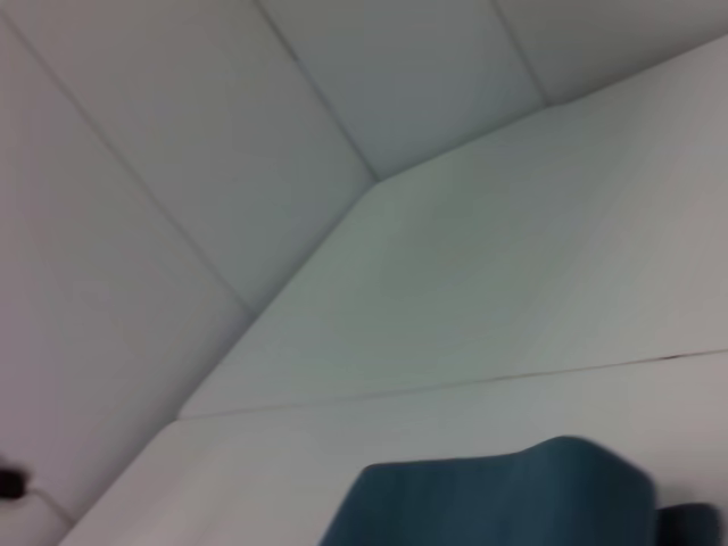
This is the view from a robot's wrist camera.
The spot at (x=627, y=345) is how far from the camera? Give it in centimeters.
It's roughly 49.3 cm from the lens.
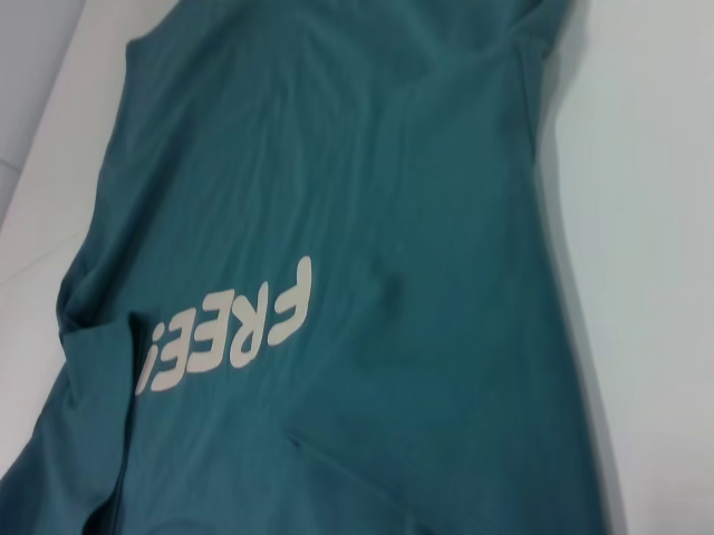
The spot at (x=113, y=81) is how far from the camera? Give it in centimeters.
It's roughly 82.3 cm from the lens.
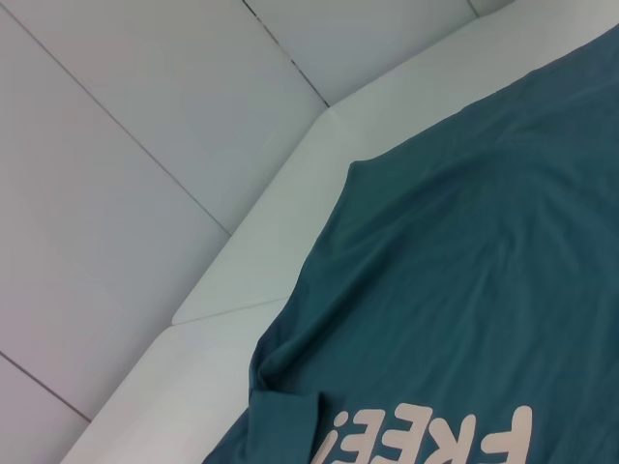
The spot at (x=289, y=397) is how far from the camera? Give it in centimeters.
It's roughly 47.6 cm from the lens.
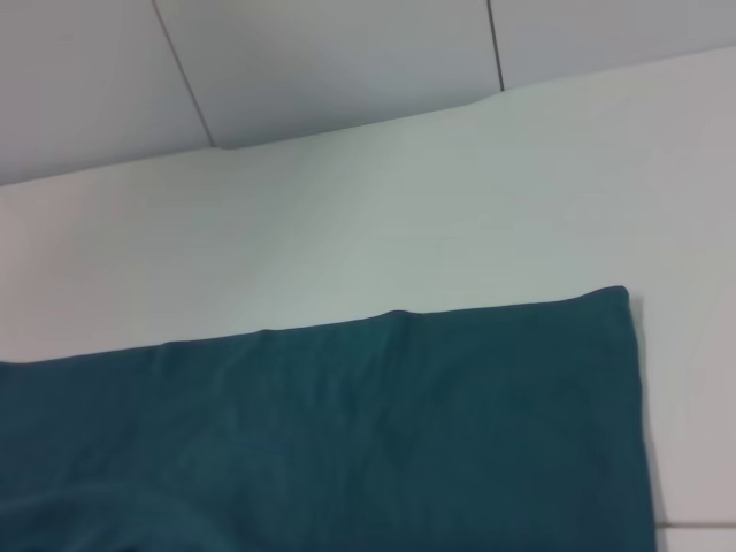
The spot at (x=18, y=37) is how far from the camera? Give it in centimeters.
It's roughly 88.8 cm from the lens.
